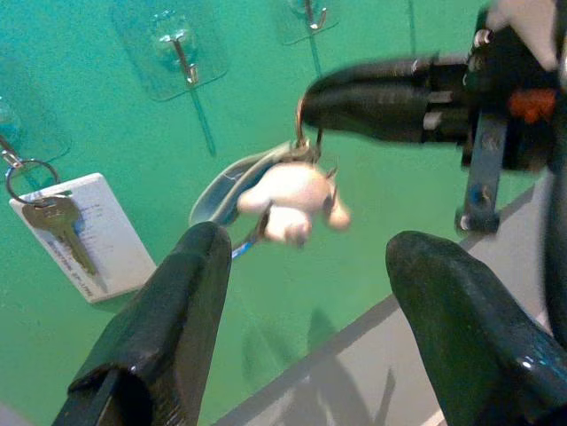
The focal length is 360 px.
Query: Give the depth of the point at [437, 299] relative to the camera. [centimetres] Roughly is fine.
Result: 8
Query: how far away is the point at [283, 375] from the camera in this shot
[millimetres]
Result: 420
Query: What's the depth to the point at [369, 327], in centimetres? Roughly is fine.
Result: 48
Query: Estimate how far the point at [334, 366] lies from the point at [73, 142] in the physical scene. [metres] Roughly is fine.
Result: 0.41
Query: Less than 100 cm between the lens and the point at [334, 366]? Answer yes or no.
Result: Yes.
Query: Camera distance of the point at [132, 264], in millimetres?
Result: 256
